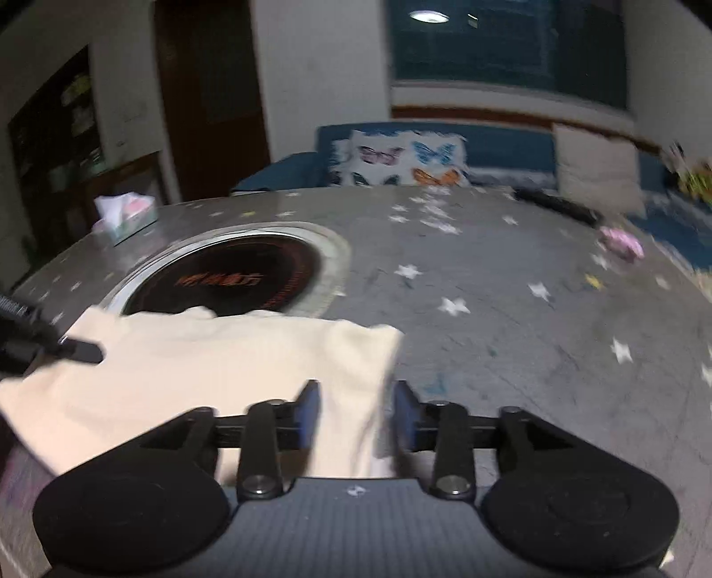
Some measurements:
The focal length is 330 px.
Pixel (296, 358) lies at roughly 176 mm from the camera.
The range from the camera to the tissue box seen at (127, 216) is 507 mm.
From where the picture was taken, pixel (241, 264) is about 368 mm away.
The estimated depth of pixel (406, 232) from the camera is 391 mm.
